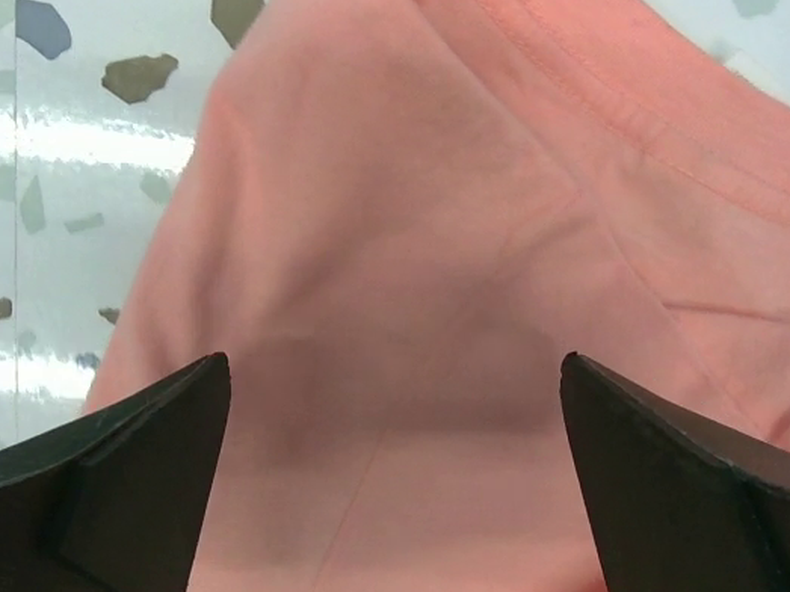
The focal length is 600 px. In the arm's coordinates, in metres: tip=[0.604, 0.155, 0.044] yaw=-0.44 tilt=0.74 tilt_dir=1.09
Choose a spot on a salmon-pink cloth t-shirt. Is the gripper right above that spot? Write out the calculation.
Salmon-pink cloth t-shirt: at (469, 171)
Going straight down, the gripper lands at: (391, 349)
Offset right in the image ≈ 0.020 m
Offset up in the image ≈ 0.048 m
Image right, in the arm's axes = (cos(yaw), sin(yaw)) = (cos(-0.44), sin(-0.44)) = (0.905, -0.426)
Image up, in the arm's axes = (-sin(yaw), cos(yaw)) = (0.426, 0.905)
Move = offset right · image right + offset up · image up = 0.020 · (0.905, -0.426) + 0.048 · (0.426, 0.905) = (0.039, 0.035) m
Target = tip + move = (0.604, 0.155) + (0.039, 0.035) = (0.643, 0.190) m
Distance to move = √(0.039² + 0.035²) = 0.052 m
Lined up (within 0.02 m)? 0.052 ≥ 0.02, so no
